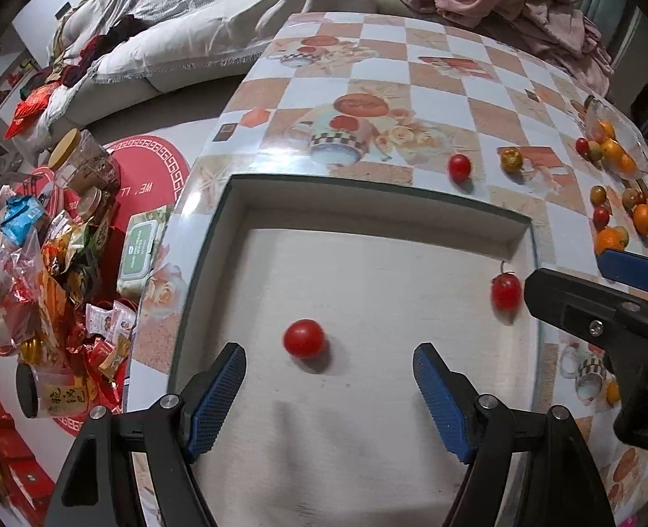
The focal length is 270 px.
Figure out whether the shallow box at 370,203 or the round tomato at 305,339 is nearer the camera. the round tomato
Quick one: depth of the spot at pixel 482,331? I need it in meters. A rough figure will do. 0.15m
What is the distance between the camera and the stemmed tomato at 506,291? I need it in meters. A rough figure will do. 0.14m
